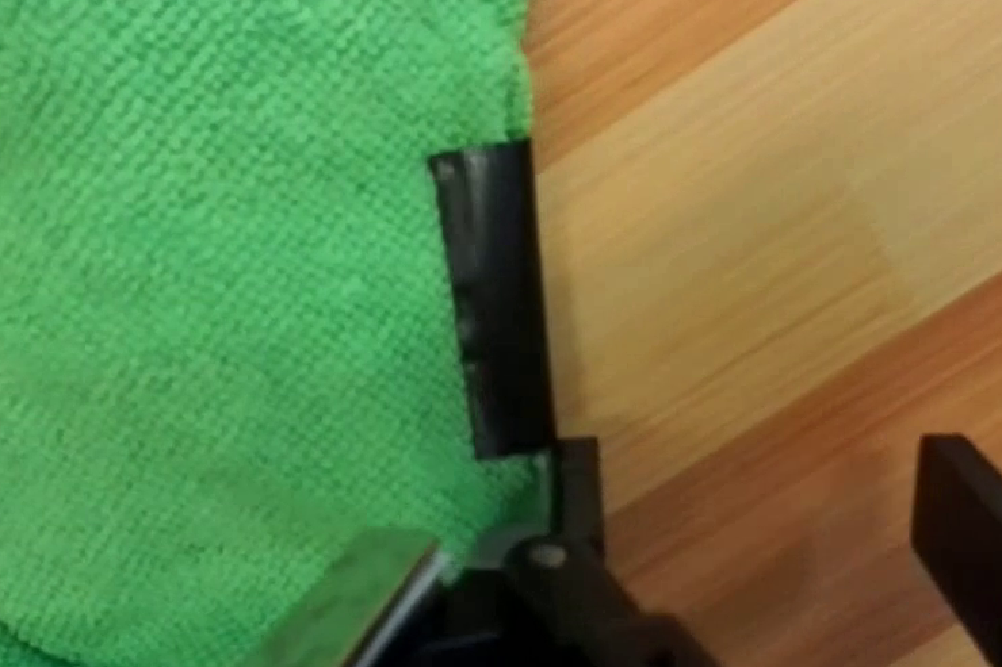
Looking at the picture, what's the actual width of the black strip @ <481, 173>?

1.4 cm

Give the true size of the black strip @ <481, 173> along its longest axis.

5.0 cm

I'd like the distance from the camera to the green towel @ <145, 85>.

13.7 cm

